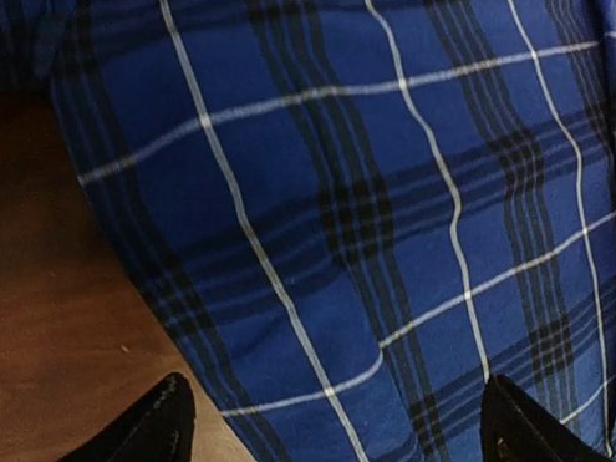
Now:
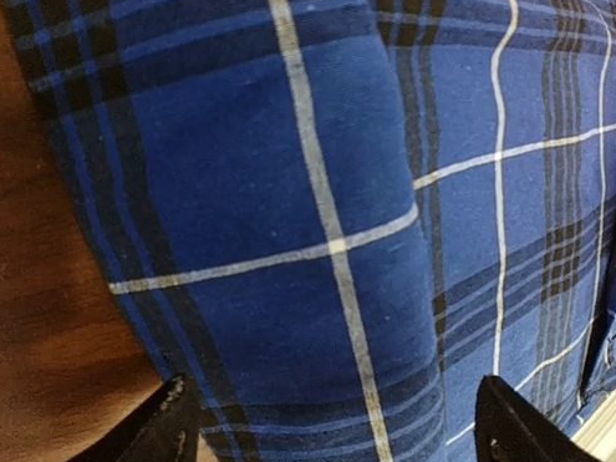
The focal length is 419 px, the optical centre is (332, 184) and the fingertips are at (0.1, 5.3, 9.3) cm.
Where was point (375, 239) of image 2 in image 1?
[349, 386]
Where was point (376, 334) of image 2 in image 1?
[361, 431]
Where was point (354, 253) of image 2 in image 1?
[339, 394]
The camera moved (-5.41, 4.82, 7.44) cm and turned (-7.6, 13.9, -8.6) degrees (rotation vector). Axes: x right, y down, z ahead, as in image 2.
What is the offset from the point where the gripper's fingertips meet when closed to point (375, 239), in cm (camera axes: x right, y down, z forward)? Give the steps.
Match in image 1: (349, 386)
Lens distortion: large, but it has little effect on this depth
Without the rotation = (349, 386) rotated by (7.6, -13.9, 8.6) degrees = (222, 318)
Shift in x = 222 − 375 = -153 px
Pixels from centre = 222 − 332 = -110 px
Depth = (focal length × move right − pixels from centre × move ahead) ÷ shift = (419 × (-5.41) − (-110) × 7.44) ÷ (-153) = (-2266.79 − (-818.4)) ÷ (-153) = -1448.39 ÷ (-153) = 9.5 cm
Right of the camera = (x − centre x) × depth ÷ focal length = (375 − 332) × 9.5 ÷ 419 = 1.0 cm
Down from the camera = (y − centre y) × depth ÷ focal length = (239 − 184) × 9.5 ÷ 419 = 1.2 cm
From the fingertips = (right, down, depth) − fingertips = (1.0, 1.2, 9.5) − (0.1, 5.3, 9.3) = (0.9, -4.1, 0.2) cm
Would closing now pinch that exact spot? no
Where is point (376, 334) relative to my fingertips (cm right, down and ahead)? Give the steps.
Match in image 1: (361, 431)
Lens distortion: large, but it has little effect on this depth
Without the rotation = (361, 431) rotated by (7.6, -13.9, 8.6) degrees = (228, 360)
Shift in x = 228 − 376 = -148 px
Pixels from centre = 228 − 332 = -104 px
Depth = (focal length × move right − pixels from centre × move ahead) ÷ shift = (419 × (-5.41) − (-104) × 7.44) ÷ (-148) = (-2266.79 − (-773.76)) ÷ (-148) = -1493.03 ÷ (-148) = 10.1 cm
Right of the camera ≈ 1.1 cm
Down from the camera ≈ 3.8 cm
From the fingertips = (right, down, depth) − fingertips = (1.1, 3.8, 10.1) − (0.1, 5.3, 9.3) = (1.0, -1.5, 0.8) cm
Would closing now pinch that exact spot? maybe
